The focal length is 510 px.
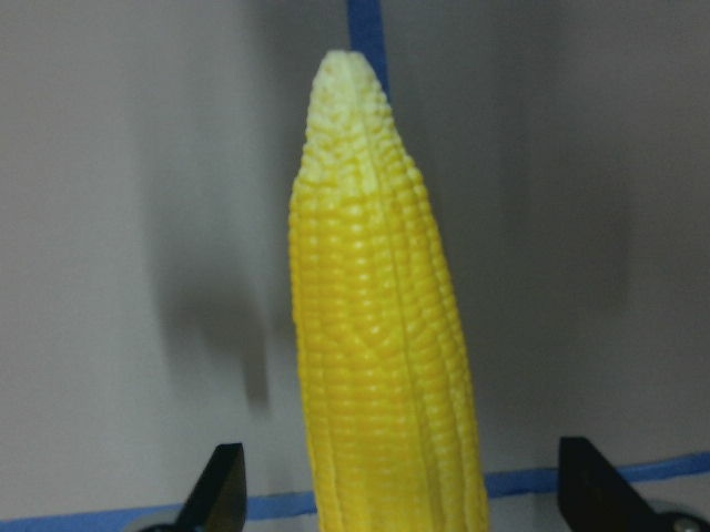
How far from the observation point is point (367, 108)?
126mm

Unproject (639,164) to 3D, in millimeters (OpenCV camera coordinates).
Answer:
(89, -33, 163)

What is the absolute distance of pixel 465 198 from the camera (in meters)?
0.165

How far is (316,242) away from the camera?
130mm

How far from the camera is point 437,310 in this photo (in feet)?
0.437

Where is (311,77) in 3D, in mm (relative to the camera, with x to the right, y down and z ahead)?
(-14, -58, 157)

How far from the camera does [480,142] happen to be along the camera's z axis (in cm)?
16.1

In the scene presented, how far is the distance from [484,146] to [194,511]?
12.8 centimetres

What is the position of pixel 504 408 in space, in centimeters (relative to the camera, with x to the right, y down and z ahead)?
(5.1, 4.9, 18.0)

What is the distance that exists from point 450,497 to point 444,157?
0.099 m

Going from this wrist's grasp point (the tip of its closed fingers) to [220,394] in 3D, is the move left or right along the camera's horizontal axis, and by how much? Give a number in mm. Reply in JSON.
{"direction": "left", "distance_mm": 61}

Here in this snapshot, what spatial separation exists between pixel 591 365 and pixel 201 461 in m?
0.142

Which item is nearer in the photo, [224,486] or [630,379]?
[224,486]

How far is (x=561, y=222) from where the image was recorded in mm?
167

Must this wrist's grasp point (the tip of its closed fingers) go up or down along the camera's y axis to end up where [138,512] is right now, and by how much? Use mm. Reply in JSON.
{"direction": "down", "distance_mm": 33}

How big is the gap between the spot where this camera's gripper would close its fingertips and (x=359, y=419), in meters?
0.037

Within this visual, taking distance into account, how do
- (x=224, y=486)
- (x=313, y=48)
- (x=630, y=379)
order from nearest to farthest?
(x=224, y=486) → (x=313, y=48) → (x=630, y=379)

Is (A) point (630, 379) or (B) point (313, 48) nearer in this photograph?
(B) point (313, 48)

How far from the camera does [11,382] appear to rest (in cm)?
18.0

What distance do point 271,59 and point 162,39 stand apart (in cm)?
3.3

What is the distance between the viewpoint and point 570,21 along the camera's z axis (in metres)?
0.154

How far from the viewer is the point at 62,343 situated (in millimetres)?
177

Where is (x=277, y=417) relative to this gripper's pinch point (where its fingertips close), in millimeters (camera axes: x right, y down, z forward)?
(-41, -5, 21)

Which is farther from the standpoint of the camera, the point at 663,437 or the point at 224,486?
the point at 663,437

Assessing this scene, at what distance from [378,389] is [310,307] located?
0.027 metres

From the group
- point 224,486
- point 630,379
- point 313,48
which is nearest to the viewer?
point 224,486

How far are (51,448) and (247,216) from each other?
0.113 meters
